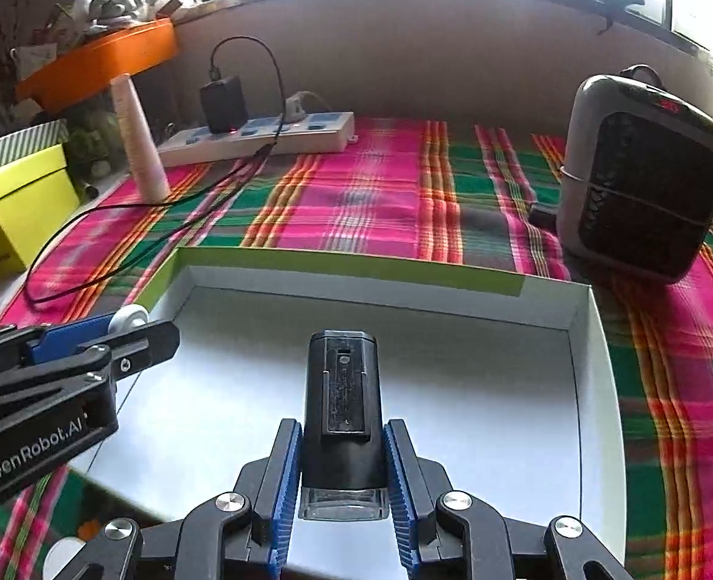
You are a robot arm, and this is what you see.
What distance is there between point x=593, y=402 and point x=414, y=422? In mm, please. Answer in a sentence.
They're about 84 mm apart.
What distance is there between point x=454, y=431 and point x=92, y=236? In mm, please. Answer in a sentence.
They're about 384 mm apart.
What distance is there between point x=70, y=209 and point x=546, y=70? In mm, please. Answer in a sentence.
They're about 682 mm apart.
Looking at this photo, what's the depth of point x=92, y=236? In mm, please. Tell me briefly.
Maybe 321 mm.
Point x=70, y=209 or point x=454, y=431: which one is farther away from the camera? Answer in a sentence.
Point x=70, y=209, it's more distant.
